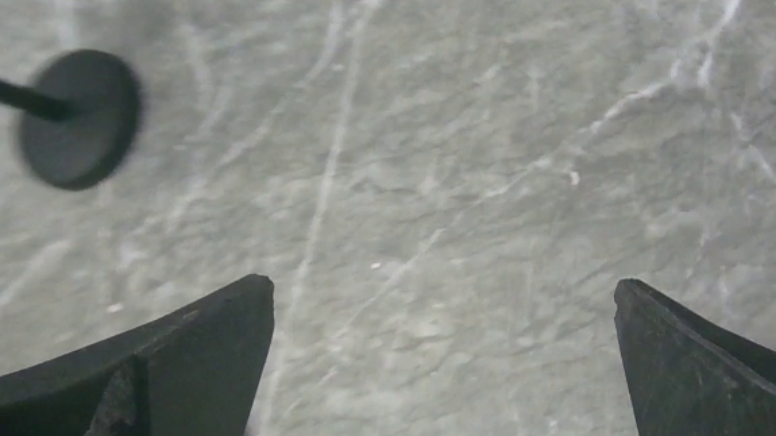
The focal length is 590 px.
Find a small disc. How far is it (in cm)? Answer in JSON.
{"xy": [73, 150], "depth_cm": 42.1}
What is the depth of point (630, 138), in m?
0.33
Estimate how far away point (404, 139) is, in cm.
36.7
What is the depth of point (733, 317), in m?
0.30
